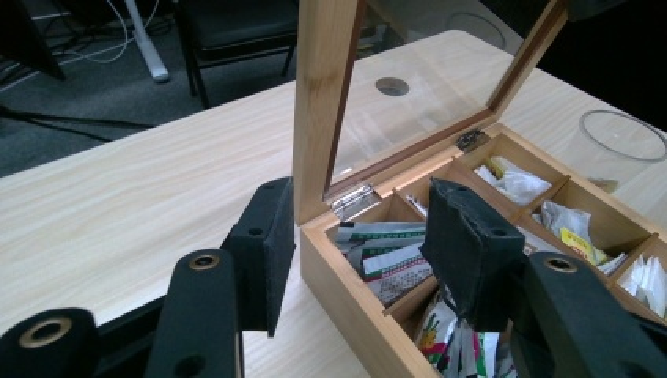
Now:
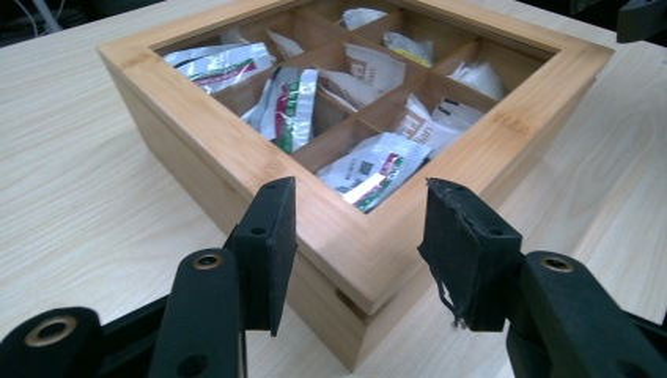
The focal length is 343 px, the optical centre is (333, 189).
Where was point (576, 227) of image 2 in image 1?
out of view
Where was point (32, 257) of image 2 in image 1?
out of view
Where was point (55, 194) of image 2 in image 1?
hidden
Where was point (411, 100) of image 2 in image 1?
hidden
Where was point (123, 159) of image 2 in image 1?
hidden
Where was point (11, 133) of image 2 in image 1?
[179, 236]
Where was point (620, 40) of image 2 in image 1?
out of view
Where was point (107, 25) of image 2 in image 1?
[244, 109]
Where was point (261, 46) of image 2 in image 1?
hidden
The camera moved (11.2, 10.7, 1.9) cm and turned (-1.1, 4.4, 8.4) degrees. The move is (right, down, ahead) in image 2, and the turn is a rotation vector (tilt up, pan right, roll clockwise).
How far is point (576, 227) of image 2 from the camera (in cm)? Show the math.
Match in image 1: out of view, so can't triangulate
Depth by eye ≈ 23.6 cm
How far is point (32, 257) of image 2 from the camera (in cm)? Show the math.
Match in image 1: out of view, so can't triangulate
Depth by eye ≈ 21.2 cm
